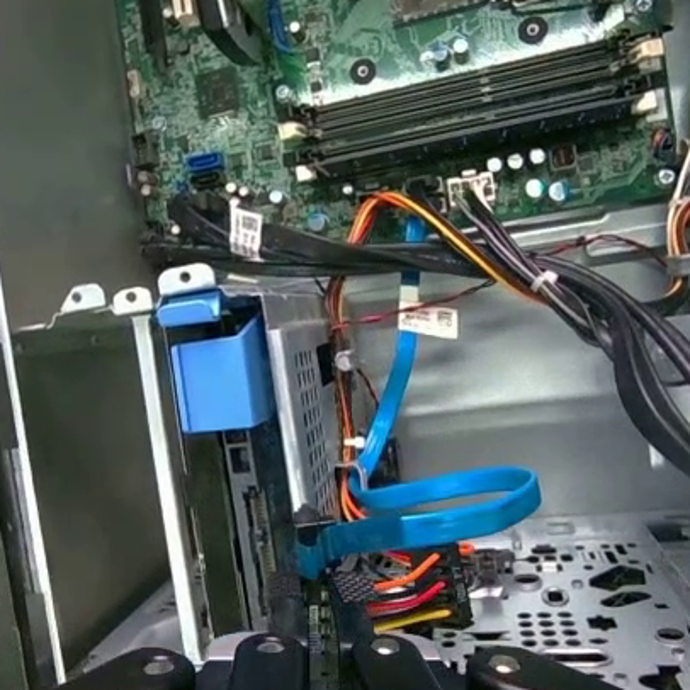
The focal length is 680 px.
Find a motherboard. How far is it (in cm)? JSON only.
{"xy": [316, 67], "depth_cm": 32.1}
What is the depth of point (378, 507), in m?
0.238
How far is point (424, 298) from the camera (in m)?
0.273
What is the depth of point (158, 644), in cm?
23.0
